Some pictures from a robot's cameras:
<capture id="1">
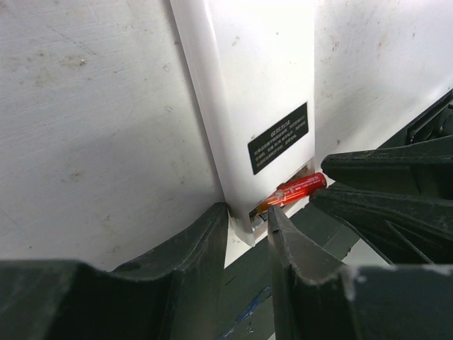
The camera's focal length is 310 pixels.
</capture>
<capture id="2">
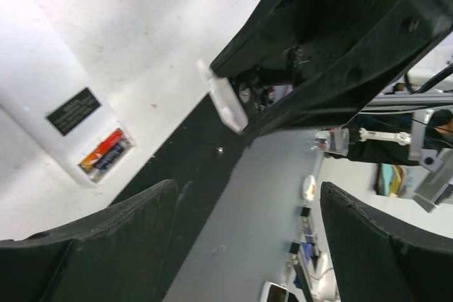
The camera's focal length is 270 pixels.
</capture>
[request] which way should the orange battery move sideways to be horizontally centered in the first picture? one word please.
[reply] left
